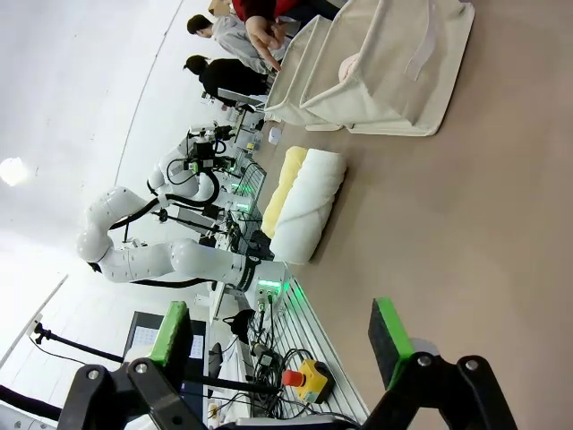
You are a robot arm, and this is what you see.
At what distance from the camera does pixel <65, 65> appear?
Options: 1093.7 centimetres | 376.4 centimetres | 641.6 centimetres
376.4 centimetres
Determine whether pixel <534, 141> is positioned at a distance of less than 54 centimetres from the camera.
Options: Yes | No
Yes
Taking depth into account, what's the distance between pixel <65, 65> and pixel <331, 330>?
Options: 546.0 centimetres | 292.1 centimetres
546.0 centimetres
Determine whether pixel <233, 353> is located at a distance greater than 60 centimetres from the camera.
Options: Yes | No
Yes
